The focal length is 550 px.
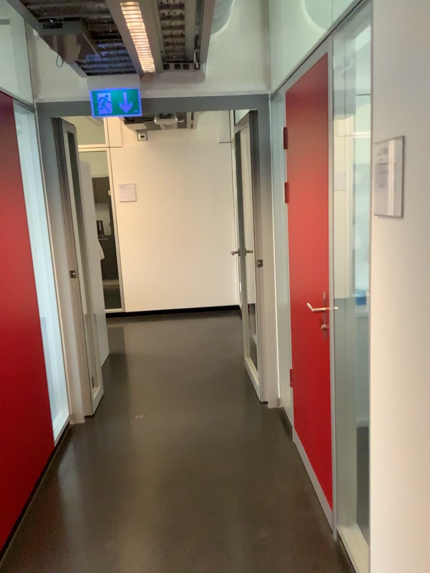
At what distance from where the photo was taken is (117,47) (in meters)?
2.70

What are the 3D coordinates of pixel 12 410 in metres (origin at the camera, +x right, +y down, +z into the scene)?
(-0.99, 0.61, 2.68)

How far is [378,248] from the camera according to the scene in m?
1.63

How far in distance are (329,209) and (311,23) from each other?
1.53 m

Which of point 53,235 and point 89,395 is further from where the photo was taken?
point 89,395

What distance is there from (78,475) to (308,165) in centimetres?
216

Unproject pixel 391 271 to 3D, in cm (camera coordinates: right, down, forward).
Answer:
(51, -4, 156)

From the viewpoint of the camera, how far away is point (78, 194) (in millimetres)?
4164

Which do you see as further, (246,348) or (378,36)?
(246,348)

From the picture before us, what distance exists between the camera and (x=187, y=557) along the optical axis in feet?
7.85

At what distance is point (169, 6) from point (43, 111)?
1.64 m

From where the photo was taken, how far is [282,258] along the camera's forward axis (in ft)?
11.8

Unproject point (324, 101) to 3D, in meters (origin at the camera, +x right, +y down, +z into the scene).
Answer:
(0.46, -0.77, 2.29)

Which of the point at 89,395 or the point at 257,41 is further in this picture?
the point at 89,395

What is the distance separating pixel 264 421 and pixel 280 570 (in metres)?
1.51

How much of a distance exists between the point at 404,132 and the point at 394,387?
0.72 m

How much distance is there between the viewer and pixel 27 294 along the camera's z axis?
115 inches

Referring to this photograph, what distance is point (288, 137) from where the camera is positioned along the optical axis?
2.54 meters

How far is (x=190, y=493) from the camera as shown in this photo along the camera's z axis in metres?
2.90

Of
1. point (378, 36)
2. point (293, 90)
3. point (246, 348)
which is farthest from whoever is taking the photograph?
point (246, 348)

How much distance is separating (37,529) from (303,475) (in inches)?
55.1

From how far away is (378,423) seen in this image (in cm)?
172

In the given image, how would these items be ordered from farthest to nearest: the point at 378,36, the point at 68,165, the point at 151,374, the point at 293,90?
the point at 151,374
the point at 68,165
the point at 293,90
the point at 378,36
